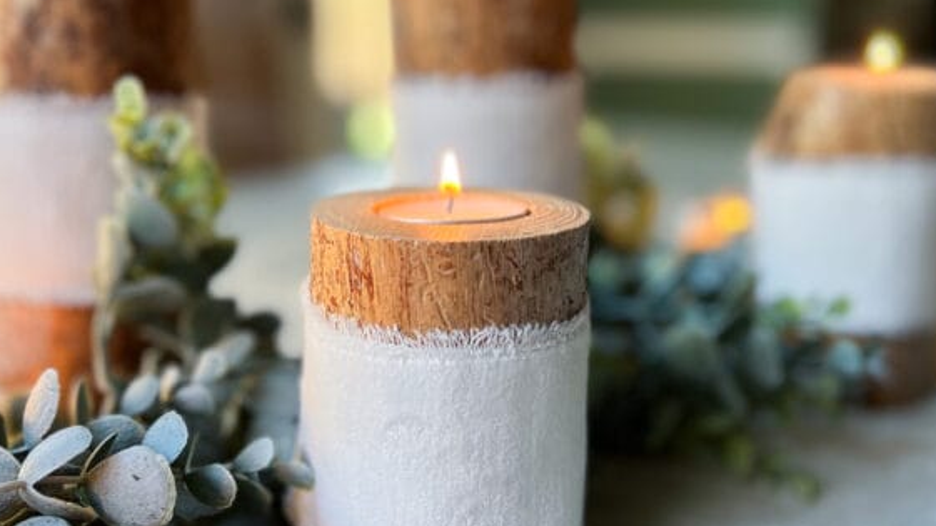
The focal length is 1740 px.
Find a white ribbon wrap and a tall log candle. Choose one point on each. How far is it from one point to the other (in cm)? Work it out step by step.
White ribbon wrap: pixel (442, 453), depth ≈ 41.4 cm
Tall log candle: pixel (444, 418), depth ≈ 41.2 cm
Gap across the image ≈ 0.8 cm
Depth gap = 41.4 - 41.2 = 0.2 cm
Total distance = sqrt(gap across the image^2 + depth gap^2) = sqrt(0.8^2 + 0.2^2) = 0.8 cm
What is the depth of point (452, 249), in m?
0.404
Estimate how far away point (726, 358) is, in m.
0.532
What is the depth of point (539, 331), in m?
0.414
